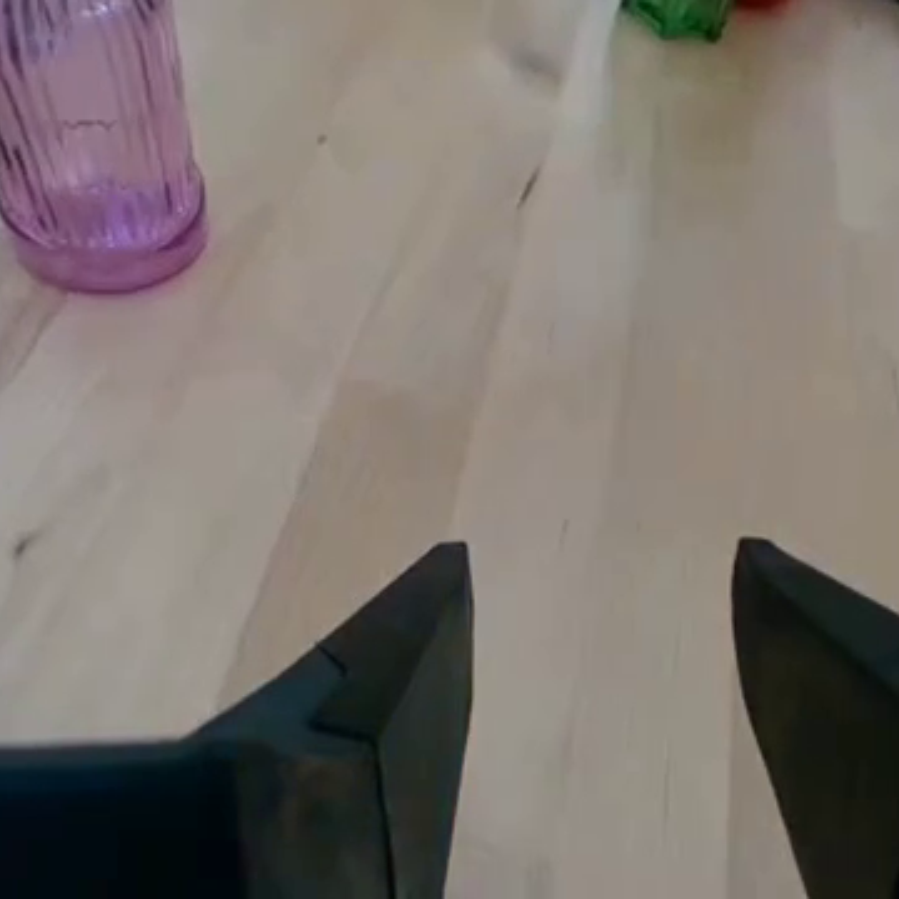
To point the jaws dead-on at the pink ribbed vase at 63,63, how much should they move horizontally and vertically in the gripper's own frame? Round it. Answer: left 0.13 m; up 0.08 m
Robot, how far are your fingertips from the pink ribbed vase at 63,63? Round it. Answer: 0.20 m
